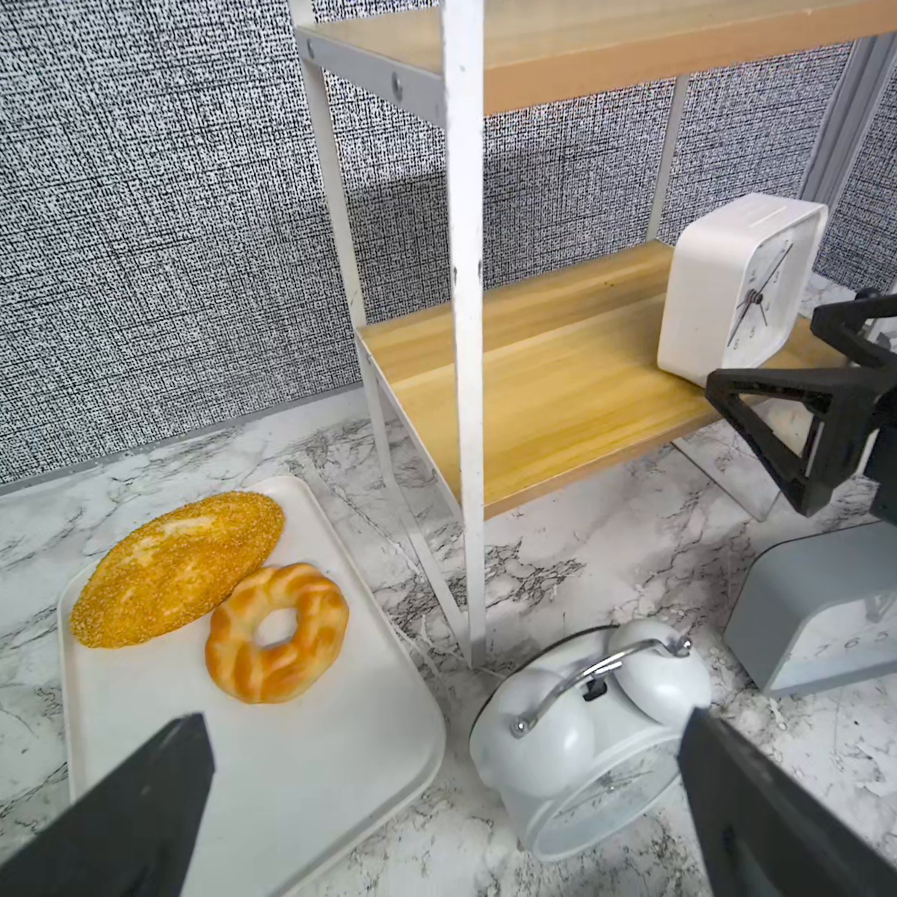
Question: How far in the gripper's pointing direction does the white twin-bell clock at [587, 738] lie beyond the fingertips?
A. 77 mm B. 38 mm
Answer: A.

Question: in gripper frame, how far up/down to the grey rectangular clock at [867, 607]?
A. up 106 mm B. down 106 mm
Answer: B.

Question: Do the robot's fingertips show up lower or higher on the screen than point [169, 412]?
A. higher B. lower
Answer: B.

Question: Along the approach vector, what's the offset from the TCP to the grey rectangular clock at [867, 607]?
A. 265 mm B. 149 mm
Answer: B.

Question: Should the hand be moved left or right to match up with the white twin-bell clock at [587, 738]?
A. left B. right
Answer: B.

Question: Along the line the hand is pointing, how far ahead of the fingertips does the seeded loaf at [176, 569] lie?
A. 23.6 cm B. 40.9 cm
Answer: A.

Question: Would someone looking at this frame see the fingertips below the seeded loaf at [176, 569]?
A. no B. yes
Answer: B.

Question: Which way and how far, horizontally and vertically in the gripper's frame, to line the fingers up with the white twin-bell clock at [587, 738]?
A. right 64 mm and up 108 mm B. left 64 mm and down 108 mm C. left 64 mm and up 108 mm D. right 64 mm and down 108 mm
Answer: D.

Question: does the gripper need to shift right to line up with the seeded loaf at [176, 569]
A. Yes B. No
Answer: B.

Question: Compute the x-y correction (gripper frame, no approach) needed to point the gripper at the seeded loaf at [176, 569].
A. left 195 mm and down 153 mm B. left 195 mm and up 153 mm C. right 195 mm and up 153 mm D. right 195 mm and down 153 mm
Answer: A.

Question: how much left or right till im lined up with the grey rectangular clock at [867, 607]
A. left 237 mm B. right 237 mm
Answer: B.

